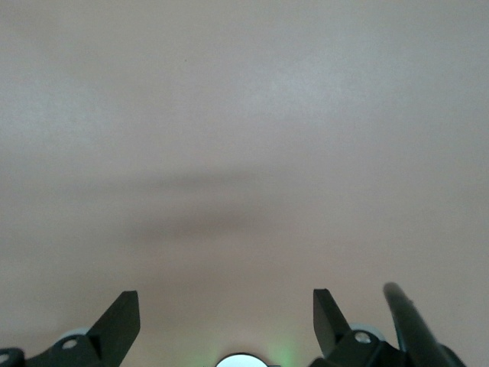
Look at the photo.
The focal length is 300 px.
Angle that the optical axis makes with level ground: 79°
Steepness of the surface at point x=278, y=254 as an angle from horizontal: 0°
